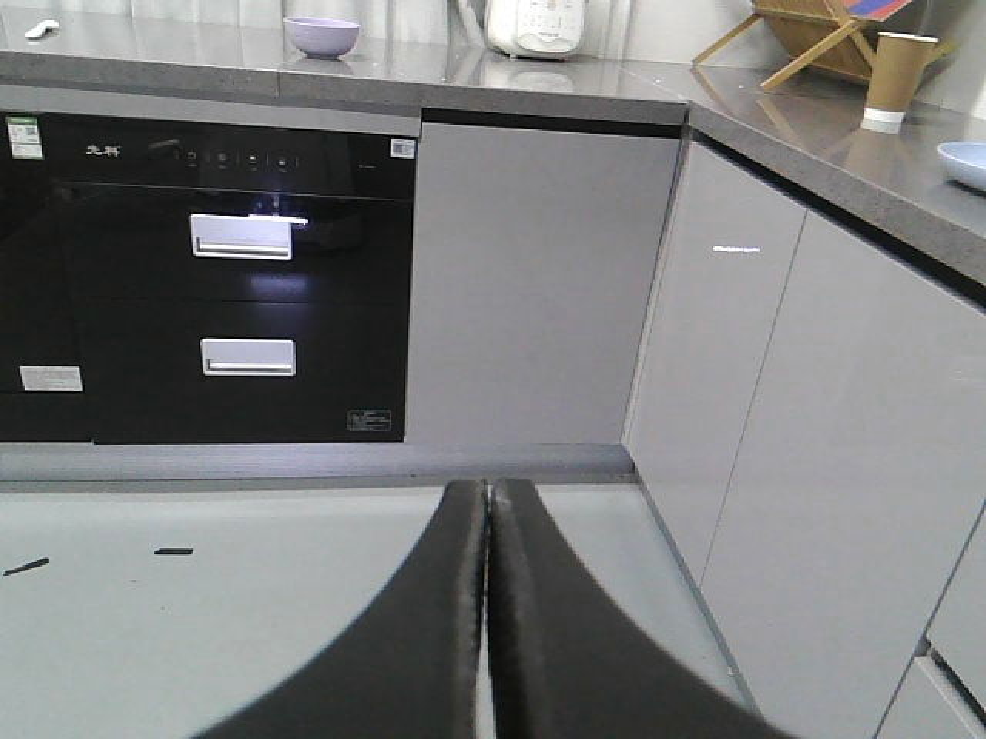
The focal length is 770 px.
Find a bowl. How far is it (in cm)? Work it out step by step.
Position in the image: (319, 37)
Opposite edges: (289, 34), (355, 40)
Apparent span = sqrt((355 - 289)**2 + (40 - 34)**2) = 66 px
Actual span ~ 11.2 cm
Depth = focal length * actual span / apparent span = 770 * 11.2 / 66 = 130.7 cm
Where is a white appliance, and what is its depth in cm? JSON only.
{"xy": [543, 30], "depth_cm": 157.2}
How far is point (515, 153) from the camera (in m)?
1.272
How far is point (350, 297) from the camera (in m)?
1.405
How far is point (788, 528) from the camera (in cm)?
100.1
